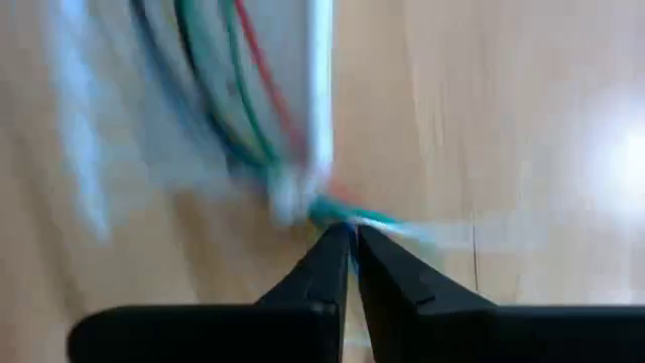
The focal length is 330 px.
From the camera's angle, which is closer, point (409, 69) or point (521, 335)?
point (521, 335)

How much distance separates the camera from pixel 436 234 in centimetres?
12.1

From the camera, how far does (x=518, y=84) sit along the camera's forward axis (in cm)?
11.8

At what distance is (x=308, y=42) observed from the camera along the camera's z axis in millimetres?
107

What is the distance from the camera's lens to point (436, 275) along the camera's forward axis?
6.9 centimetres

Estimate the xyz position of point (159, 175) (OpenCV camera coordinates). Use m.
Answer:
(-0.053, -0.002, 0.106)

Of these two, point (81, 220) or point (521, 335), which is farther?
point (81, 220)

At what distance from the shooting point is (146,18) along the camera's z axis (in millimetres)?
100

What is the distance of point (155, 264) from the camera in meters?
0.109

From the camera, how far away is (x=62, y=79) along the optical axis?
0.099m

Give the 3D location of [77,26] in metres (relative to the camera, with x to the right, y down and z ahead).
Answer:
(-0.074, -0.047, 0.097)

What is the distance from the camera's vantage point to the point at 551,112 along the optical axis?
0.121 metres

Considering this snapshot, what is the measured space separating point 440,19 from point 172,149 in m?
0.100

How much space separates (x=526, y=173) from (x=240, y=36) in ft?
0.372

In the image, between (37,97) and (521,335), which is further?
(37,97)

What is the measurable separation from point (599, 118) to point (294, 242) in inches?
4.89

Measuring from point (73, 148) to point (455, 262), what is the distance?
13.7 centimetres
